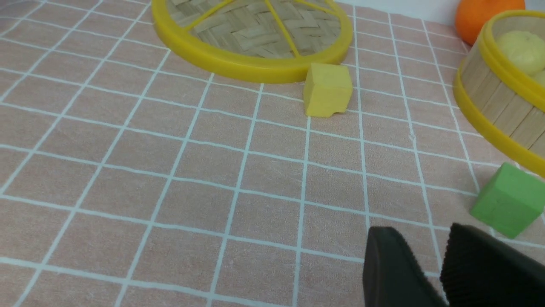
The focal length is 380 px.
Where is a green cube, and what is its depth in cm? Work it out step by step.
Position in the image: (507, 200)
Edges: (494, 229), (528, 173)
Apparent span = sqrt((528 - 494)^2 + (229 - 173)^2) = 66 px
Physical span: about 4.8 cm
Distance = focal length * physical span / apparent span = 380 * 4.8 / 66 = 27.6 cm
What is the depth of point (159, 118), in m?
0.309
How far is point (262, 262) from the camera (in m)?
0.237
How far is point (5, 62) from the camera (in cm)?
32.2
